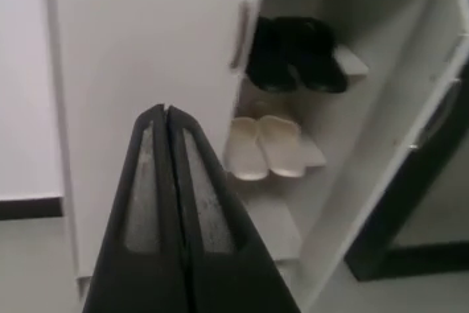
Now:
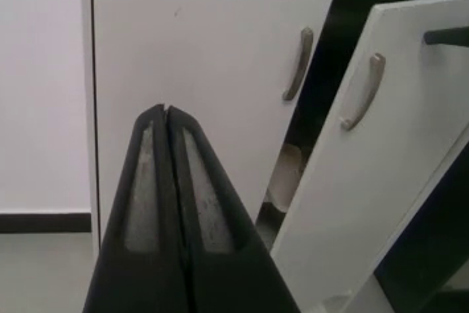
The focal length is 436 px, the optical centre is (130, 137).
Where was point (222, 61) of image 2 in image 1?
[172, 33]
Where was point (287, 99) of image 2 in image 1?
[233, 67]
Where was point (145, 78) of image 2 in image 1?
[104, 51]
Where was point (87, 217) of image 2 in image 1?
[59, 201]
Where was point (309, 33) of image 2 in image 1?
[247, 6]
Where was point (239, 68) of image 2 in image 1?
[188, 39]
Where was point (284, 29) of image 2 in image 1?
[225, 2]
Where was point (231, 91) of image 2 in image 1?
[183, 62]
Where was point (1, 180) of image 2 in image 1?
out of view
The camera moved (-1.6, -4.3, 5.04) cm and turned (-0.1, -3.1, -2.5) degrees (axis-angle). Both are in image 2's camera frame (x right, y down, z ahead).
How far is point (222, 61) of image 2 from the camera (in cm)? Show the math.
Match in image 1: (172, 33)
Lens distortion: small
Without the rotation = (172, 33) rotated by (0.1, 3.1, 2.5) degrees = (201, 34)
Disparity in y = 34 - 61 = -27 px
Pixels from centre = 34 - 137 = -103 px
Depth = (focal length × move down - pixels from centre × move ahead) / disparity = (436 × (-4.3) - (-103) × 5.04) / (-27) = (-1874.8 - (-519.12)) / (-27) = -1355.68 / (-27) = 50.2 cm
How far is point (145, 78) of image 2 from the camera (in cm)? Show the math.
Match in image 1: (104, 51)
Lens distortion: small
Without the rotation = (104, 51) rotated by (0.1, 3.1, 2.5) degrees = (131, 50)
Disparity in y = 50 - 78 = -28 px
Pixels from centre = 50 - 137 = -87 px
Depth = (focal length × move down - pixels from centre × move ahead) / disparity = (436 × (-4.3) - (-87) × 5.04) / (-28) = (-1874.8 - (-438.48)) / (-28) = -1436.32 / (-28) = 51.3 cm
